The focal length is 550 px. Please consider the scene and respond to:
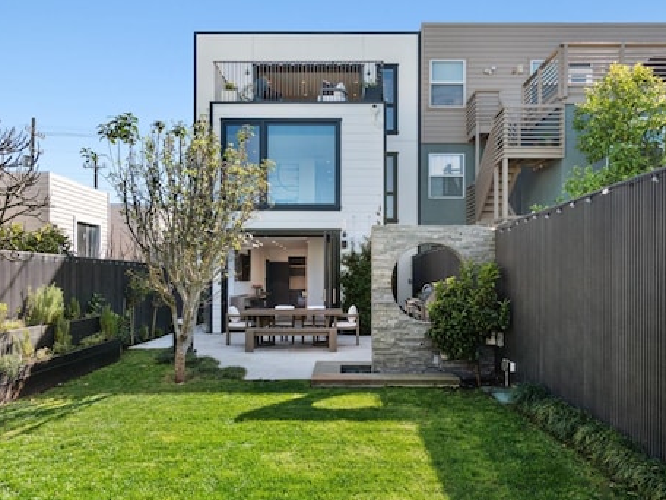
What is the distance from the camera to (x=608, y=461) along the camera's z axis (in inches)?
177

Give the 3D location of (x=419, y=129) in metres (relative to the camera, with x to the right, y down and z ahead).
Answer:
(2.45, -3.45, 15.96)

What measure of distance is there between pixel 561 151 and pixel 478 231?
5.31 meters

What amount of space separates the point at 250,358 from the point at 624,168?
23.1 feet

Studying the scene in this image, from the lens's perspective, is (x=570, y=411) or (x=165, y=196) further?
(x=165, y=196)

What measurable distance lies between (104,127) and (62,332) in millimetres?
3596

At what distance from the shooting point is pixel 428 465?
4.60 metres

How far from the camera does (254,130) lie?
13538mm

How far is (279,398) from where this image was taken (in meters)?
6.99

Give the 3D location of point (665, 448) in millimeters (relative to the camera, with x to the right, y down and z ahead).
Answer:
(2359, 1411, 4178)

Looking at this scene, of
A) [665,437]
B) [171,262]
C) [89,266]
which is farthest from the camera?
[89,266]

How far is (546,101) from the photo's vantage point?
1365 cm

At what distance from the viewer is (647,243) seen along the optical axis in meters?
4.50

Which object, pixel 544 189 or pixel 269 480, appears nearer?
pixel 269 480

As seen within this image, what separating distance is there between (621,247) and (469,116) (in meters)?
12.2

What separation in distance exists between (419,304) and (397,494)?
7.58 metres

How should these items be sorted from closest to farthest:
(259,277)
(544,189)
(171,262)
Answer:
(171,262)
(544,189)
(259,277)

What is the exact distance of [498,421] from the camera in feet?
19.8

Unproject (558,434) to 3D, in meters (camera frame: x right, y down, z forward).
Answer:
(2.10, 1.73, 5.40)

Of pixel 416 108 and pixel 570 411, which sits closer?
pixel 570 411

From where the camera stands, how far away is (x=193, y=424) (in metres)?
5.70

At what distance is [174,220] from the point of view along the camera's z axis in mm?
8150

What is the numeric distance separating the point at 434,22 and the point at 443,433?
14.2 m
